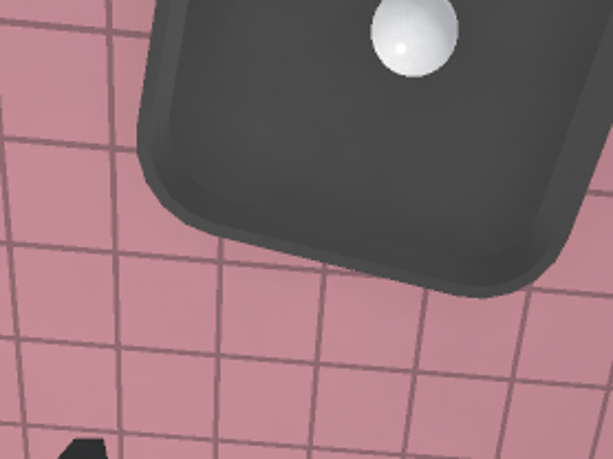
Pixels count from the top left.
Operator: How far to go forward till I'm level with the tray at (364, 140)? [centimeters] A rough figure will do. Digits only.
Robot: 30
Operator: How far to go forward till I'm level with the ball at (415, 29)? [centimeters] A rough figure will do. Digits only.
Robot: 27
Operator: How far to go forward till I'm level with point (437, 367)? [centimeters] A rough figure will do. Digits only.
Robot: 30
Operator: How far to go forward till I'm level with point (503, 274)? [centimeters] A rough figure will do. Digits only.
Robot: 27
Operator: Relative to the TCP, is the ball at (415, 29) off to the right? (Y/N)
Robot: Y
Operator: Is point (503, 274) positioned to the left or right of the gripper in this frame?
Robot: right
